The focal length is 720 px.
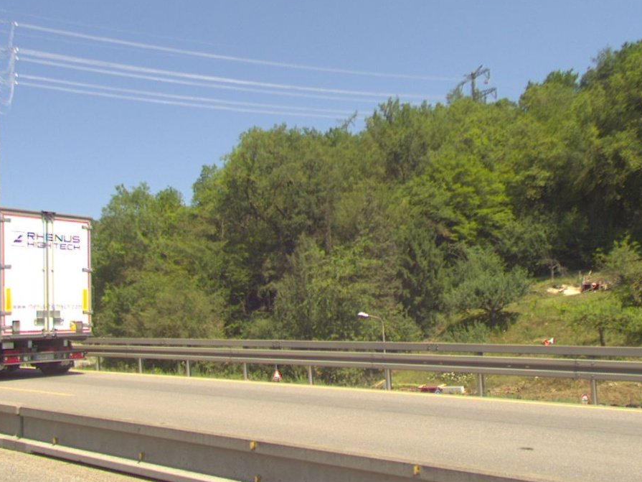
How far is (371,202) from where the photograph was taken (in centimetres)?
6150

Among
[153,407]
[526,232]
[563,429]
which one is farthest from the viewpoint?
[526,232]

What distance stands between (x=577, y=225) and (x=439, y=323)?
1719 centimetres

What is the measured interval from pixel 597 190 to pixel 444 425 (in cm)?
6730

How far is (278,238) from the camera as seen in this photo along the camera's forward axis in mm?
78375

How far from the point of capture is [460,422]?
959cm

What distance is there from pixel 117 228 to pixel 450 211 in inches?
2234

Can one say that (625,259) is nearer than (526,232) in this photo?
Yes

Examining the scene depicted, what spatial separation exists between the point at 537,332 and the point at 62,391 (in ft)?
159

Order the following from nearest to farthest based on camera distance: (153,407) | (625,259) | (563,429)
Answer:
(563,429)
(153,407)
(625,259)

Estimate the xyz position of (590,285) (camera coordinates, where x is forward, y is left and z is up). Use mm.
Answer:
(63876, -23540, -3871)

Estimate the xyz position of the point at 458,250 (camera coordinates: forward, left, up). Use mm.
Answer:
(69833, -13223, -943)

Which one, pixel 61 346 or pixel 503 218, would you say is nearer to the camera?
pixel 61 346

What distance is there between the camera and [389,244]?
60.9 metres

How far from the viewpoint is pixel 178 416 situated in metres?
10.5

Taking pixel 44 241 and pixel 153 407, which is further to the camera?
pixel 44 241

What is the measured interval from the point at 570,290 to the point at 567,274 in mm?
5468

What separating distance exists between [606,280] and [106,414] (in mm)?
59989

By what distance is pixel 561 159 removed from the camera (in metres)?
71.3

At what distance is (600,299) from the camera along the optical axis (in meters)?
59.3

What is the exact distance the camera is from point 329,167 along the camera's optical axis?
7395 cm

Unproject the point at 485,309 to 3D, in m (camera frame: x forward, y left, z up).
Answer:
(59.17, -13.46, -5.51)

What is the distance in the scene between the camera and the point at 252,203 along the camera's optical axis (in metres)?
77.8
